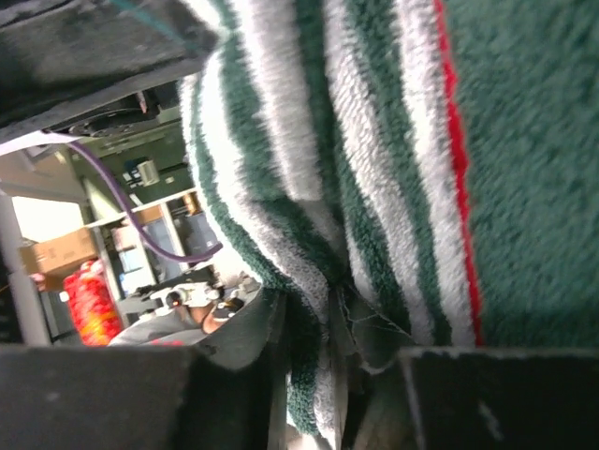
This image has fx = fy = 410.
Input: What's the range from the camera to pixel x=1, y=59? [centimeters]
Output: Around 10.1 cm.
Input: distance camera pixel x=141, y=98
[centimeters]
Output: 36.4 cm or so.
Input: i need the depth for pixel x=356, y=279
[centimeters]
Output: Maybe 11.2 cm.
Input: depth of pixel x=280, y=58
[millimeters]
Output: Somewhere near 91 mm.
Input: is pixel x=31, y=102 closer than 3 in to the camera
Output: Nope.
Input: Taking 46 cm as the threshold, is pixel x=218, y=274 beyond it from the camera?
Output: Yep.
